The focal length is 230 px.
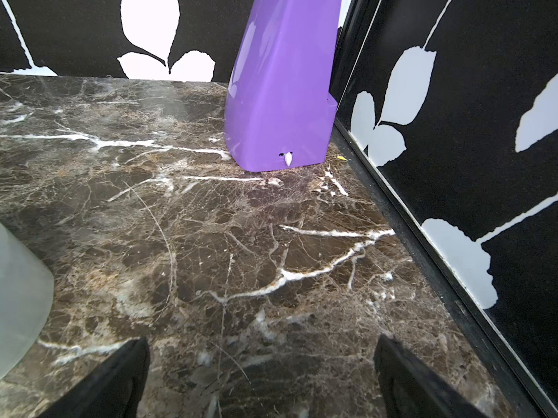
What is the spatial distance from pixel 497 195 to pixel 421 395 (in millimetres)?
254

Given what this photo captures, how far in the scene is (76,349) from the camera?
0.128 meters

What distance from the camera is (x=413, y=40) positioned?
32.3 cm

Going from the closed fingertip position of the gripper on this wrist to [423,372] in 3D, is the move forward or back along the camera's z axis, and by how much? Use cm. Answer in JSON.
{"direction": "back", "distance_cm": 1.9}

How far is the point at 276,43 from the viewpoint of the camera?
188mm

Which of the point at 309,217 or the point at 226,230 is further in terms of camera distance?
the point at 309,217

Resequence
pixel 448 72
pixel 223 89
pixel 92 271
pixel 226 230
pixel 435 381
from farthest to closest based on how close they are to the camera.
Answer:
pixel 223 89 → pixel 448 72 → pixel 226 230 → pixel 92 271 → pixel 435 381

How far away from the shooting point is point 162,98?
311mm

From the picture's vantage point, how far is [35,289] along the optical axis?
12.1 centimetres

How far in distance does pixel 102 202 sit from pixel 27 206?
5.5 cm

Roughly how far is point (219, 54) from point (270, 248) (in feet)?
1.058

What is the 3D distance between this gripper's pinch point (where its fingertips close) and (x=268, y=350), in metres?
0.070

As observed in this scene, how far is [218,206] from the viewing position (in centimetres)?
21.9

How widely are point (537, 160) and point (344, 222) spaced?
0.165 meters

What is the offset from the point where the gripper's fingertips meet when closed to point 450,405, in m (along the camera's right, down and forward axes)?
(0.052, -0.005, -0.030)

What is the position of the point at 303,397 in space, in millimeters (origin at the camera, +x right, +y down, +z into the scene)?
(14, 107, 142)

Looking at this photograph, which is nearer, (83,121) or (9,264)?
(9,264)

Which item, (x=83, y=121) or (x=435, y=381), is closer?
(x=435, y=381)

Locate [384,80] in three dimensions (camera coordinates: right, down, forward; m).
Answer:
(0.155, -0.178, 0.369)

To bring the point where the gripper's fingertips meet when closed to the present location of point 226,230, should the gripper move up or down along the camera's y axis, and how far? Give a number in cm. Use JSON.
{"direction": "up", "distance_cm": 3.5}

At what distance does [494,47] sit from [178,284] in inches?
13.69

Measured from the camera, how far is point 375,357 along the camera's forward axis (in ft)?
0.323

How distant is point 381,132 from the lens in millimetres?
382

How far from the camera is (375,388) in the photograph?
0.509 ft

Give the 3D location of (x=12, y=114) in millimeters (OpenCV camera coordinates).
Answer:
(-290, -96, 232)

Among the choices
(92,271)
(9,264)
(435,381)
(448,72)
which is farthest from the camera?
(448,72)

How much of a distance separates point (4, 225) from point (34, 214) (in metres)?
0.018
